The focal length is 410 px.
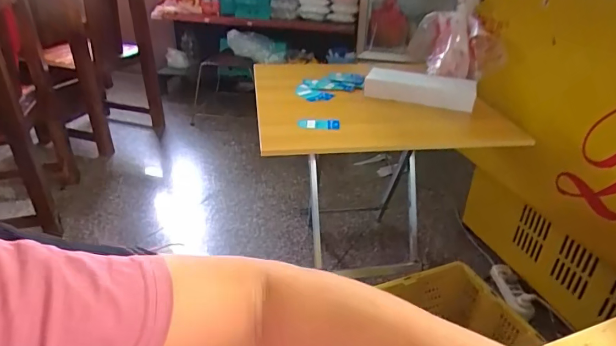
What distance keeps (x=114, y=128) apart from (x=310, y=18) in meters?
1.159

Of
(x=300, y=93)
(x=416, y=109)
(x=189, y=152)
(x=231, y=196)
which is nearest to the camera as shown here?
(x=416, y=109)

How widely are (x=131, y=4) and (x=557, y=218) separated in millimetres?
2016

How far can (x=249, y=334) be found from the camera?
0.272 m

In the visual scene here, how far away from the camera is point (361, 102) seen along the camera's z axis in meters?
0.988

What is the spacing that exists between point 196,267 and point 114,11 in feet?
7.291

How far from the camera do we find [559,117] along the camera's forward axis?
1000 millimetres

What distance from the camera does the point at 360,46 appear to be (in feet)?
6.547

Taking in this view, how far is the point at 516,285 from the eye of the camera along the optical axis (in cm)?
112.7

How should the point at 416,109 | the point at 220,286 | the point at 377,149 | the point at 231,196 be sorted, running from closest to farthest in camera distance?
the point at 220,286 < the point at 377,149 < the point at 416,109 < the point at 231,196

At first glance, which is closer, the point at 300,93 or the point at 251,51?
the point at 300,93

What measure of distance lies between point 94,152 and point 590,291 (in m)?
1.921

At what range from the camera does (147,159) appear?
188.0 centimetres

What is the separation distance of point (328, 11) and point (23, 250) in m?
1.980

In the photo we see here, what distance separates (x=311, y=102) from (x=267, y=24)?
132.7 centimetres

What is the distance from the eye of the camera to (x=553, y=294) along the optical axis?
1075 mm

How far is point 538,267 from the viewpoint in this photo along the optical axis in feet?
3.614

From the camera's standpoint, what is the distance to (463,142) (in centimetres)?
84.0

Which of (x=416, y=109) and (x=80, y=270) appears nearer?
(x=80, y=270)

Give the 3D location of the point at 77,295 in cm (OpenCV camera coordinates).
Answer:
(-11.8, 6.3, 21.5)

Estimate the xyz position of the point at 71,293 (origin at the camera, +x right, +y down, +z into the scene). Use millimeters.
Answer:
(-120, 62, 214)

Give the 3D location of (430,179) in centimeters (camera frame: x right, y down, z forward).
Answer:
(47.7, 2.7, 157.9)
